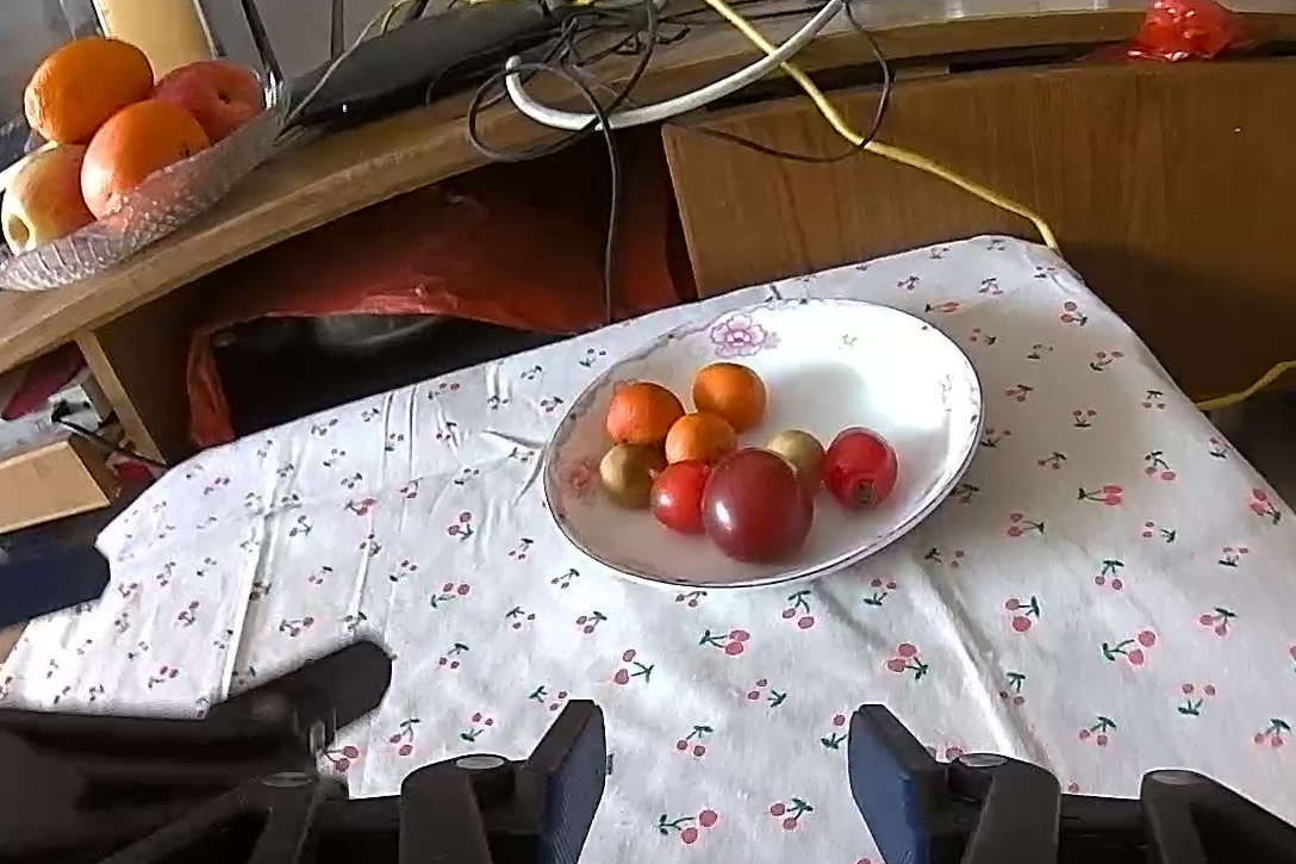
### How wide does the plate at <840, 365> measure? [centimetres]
Roughly 18.1 cm.

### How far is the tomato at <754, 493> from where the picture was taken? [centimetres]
Roughly 31.6 cm.

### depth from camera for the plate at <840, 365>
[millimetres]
Roughly 410 mm.

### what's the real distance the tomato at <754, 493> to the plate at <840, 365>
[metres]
Roughly 0.121 m.

